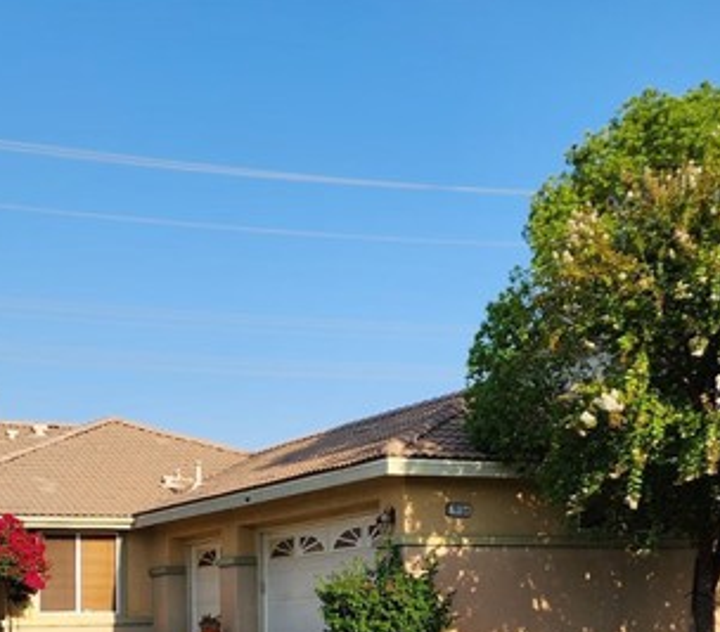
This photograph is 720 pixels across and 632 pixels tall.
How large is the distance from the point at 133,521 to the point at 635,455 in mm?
15161

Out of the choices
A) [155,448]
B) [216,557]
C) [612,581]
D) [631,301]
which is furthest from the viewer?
[155,448]

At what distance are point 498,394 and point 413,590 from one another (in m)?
3.01

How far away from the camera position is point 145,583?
108 ft

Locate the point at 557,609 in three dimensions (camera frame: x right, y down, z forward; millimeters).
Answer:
(2888, 4298, 24945)

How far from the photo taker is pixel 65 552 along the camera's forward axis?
107ft

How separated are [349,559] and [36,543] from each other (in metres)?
7.04

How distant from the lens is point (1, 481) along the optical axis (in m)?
32.5

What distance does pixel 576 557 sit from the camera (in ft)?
83.0

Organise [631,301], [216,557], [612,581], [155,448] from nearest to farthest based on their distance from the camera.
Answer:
[631,301] → [612,581] → [216,557] → [155,448]

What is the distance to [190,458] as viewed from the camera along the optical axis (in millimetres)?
36532

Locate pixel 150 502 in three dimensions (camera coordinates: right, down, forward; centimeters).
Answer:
(-418, 373, 3352)

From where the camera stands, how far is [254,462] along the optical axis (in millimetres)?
33749

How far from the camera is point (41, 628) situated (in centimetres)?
3176

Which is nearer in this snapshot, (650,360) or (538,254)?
(650,360)

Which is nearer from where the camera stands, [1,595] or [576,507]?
[576,507]

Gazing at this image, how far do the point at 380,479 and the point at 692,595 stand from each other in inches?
190

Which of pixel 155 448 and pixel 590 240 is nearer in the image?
pixel 590 240

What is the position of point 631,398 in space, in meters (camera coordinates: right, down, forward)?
(3.15, 0.96, 19.81)

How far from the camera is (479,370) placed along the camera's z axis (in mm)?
24613

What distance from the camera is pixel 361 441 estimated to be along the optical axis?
91.8 feet

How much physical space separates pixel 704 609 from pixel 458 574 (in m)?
3.51

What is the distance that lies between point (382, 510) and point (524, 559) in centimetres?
222
